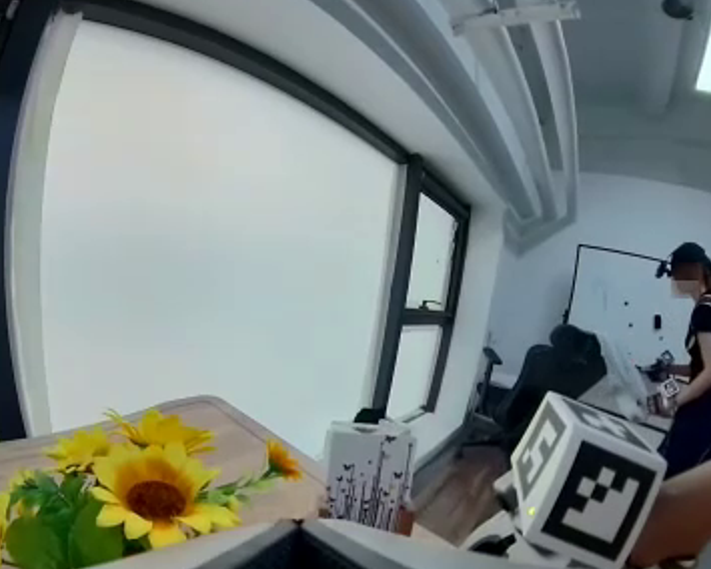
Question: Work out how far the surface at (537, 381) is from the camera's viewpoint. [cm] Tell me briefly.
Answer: In camera coordinates, the surface at (537, 381) has a depth of 150.4cm.

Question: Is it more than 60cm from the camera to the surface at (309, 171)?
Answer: Yes

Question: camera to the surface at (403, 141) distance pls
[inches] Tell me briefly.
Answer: From the lens, the surface at (403, 141) is about 60.0in away.

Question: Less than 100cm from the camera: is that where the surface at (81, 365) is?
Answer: Yes

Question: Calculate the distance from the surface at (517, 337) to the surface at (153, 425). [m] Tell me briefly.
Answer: The surface at (153, 425) lies at a distance from the surface at (517, 337) of about 3.128m.

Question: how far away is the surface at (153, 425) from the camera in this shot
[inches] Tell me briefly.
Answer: The surface at (153, 425) has a depth from the camera of 6.3in.

